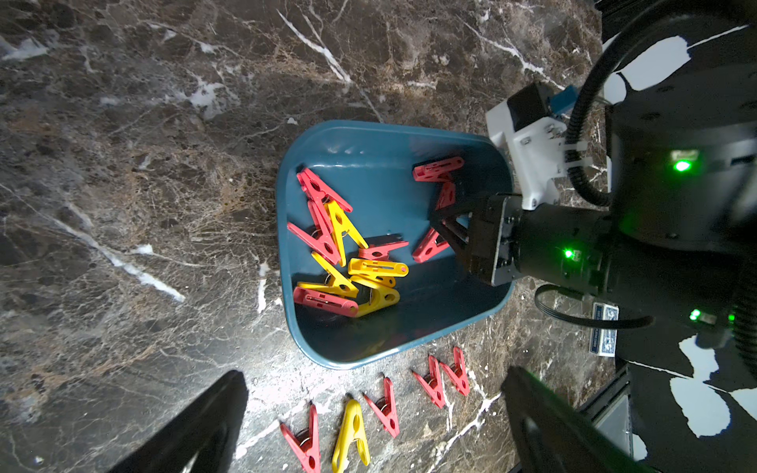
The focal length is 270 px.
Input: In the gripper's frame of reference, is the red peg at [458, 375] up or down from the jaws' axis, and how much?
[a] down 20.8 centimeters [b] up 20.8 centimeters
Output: [a] down 20.8 centimeters
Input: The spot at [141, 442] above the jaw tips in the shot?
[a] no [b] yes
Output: [a] no
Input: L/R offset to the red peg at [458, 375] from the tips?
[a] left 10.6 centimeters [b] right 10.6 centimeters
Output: [b] right 10.6 centimeters
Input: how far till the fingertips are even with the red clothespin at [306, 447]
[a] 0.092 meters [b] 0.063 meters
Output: [b] 0.063 meters
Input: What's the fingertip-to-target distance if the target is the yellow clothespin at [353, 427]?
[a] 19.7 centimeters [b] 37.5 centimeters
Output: [a] 19.7 centimeters
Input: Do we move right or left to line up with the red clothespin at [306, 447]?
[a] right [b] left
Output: [b] left
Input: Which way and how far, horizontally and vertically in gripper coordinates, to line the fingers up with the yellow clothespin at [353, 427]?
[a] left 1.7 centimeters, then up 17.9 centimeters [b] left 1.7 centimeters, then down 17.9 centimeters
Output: [b] left 1.7 centimeters, then down 17.9 centimeters
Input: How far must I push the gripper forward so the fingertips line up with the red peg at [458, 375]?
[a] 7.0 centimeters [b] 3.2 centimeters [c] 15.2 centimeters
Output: [c] 15.2 centimeters
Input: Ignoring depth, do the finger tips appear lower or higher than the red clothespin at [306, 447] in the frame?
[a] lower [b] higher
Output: [b] higher
